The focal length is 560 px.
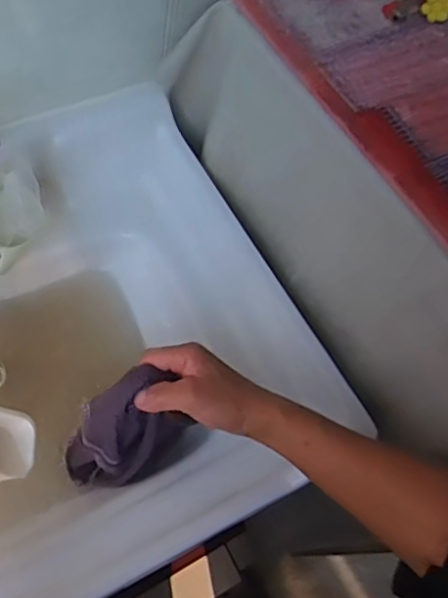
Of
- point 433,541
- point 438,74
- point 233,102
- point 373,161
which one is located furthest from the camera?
point 233,102

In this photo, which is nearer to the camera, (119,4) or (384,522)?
(384,522)

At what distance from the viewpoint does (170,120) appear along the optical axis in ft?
2.25

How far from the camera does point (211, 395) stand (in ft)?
1.48

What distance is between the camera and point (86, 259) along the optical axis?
0.66m

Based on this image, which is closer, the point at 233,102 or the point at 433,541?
the point at 433,541

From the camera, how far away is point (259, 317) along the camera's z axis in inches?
24.06

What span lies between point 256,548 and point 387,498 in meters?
0.82

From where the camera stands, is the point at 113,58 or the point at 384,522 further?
the point at 113,58

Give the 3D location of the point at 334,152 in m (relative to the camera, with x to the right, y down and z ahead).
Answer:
(0.096, -0.132, 0.510)

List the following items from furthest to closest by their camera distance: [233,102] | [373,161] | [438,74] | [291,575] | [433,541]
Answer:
[291,575], [233,102], [438,74], [373,161], [433,541]

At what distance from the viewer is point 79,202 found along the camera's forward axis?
670mm

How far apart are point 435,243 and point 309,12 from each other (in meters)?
0.28

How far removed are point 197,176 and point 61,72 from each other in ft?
0.64

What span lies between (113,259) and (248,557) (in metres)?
0.76

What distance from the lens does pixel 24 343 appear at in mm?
631

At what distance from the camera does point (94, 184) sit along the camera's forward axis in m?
0.68

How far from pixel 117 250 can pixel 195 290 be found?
110mm

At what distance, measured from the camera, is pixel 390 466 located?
415mm

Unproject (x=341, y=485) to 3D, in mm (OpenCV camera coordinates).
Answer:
(83, 135, 434)

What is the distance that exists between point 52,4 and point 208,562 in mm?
1029

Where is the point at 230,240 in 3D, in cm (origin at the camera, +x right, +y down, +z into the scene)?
(0.5, -6.7, 63.4)

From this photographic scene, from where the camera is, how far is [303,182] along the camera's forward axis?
22.08 inches
